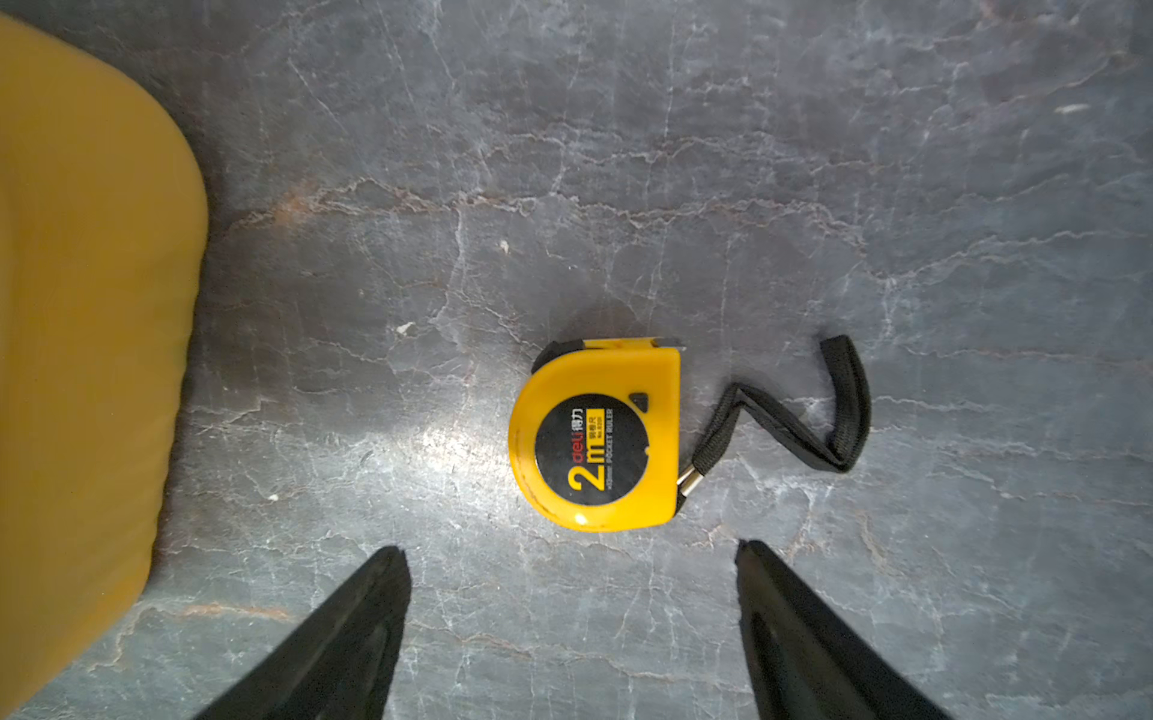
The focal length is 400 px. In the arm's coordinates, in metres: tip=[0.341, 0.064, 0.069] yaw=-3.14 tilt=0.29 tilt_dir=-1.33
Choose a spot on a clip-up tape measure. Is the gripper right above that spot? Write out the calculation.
Clip-up tape measure: pixel (594, 426)
Spot straight below the gripper: (578, 497)
Error right in the picture ≈ 0.004 m
Error up in the picture ≈ 0.023 m
Picture right, in the arm's axes = (cos(yaw), sin(yaw)) = (cos(-3.14), sin(-3.14)) = (-1.000, -0.002)
Picture up, in the arm's axes = (-sin(yaw), cos(yaw)) = (0.002, -1.000)
Move = error right · picture right + error up · picture up = 0.004 · (-1.000, -0.002) + 0.023 · (0.002, -1.000) = (-0.004, -0.023) m
New position = tip + move = (0.341, 0.064) + (-0.004, -0.023) = (0.337, 0.041) m
Length of the move = √((-0.004)² + (-0.023)²) = 0.023 m
Lined up (within 0.02 m)? 0.023 ≥ 0.02, so no
